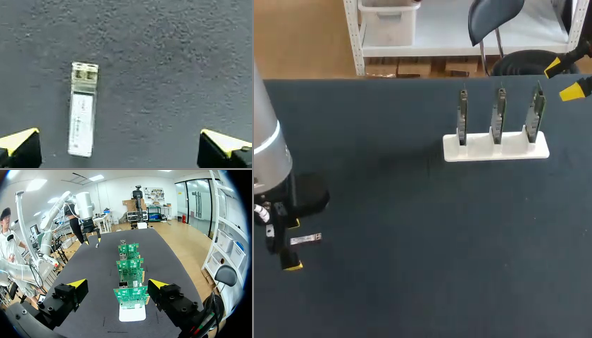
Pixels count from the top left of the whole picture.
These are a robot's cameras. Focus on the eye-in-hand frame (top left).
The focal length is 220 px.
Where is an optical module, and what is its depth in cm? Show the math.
Location: (82, 123)
Edge pixels: (69, 108), (94, 110)
Size in pixels = √((94 - 69)² + (110 - 108)²) = 25 px
Real size ≈ 1.4 cm
Depth = focal length × real size / size in pixels = 220 × 1.4 / 25 = 12.3 cm
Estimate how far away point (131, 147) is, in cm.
12.5
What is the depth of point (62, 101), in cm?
12.6
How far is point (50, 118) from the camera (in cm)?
12.5
